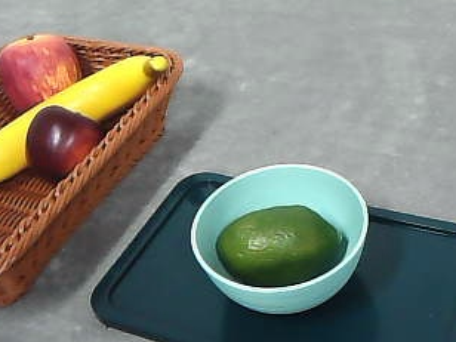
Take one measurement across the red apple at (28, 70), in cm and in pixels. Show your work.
Real size ≈ 7.0 cm
Edges: (1, 84), (72, 49)
Size in the image = √((72 − 1)² + (84 − 49)²) = 79 px
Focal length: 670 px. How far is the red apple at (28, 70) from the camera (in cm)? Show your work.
Distance from the camera = focal length × real size / size in the image = 670 × 7.0 / 79 = 59.4 cm
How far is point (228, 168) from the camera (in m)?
0.591
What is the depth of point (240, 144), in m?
0.612
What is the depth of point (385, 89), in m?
0.652
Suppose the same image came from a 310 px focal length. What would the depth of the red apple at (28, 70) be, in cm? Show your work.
Distance from the camera = focal length × real size / size in the image = 310 × 7.0 / 79 = 27.5 cm
